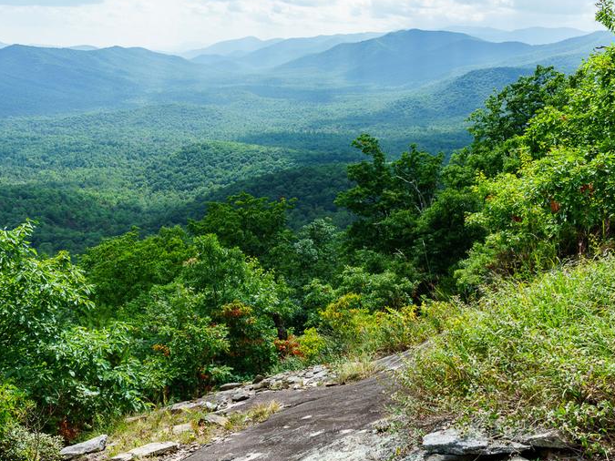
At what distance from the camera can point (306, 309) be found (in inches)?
1156

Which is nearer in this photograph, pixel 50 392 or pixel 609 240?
pixel 609 240

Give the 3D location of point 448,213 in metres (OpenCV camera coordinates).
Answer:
(6.31, -0.74, 22.08)

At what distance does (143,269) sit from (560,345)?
2444cm

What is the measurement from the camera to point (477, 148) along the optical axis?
28.7 m

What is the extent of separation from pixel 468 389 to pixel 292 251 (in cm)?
3237

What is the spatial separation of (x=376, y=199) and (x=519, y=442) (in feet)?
89.3

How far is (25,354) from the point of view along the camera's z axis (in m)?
8.63

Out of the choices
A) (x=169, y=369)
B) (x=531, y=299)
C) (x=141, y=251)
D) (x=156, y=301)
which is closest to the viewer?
(x=531, y=299)

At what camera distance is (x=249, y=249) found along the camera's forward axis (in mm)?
36046

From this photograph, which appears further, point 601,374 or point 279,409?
point 279,409

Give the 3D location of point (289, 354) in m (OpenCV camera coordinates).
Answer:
(-0.58, 4.10, 16.44)

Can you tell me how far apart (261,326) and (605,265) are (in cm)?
1199

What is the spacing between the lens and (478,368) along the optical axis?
382 centimetres

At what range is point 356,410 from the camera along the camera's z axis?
5310 mm

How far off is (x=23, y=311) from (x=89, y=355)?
133 cm

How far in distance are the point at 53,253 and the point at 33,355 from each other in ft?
242

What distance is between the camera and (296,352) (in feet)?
51.9

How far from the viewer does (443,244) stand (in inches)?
871

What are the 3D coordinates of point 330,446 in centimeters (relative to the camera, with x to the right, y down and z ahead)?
(21, 199, 454)

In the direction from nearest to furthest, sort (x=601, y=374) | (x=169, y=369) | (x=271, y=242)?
1. (x=601, y=374)
2. (x=169, y=369)
3. (x=271, y=242)

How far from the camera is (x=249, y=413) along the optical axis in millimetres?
7169

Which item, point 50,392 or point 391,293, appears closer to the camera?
point 50,392
